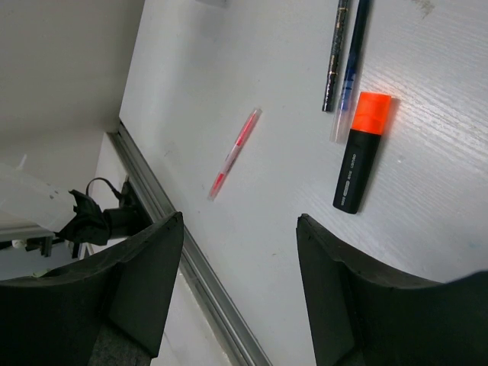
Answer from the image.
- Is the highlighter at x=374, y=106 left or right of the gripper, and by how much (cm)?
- right: 10.6 centimeters
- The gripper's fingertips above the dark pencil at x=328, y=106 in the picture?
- no
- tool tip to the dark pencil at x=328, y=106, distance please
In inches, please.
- about 7.2 inches
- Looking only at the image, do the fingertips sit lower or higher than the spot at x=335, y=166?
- lower
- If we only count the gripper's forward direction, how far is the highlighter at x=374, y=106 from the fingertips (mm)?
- about 123 millimeters
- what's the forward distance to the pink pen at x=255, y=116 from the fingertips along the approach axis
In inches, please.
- about 8.5 inches
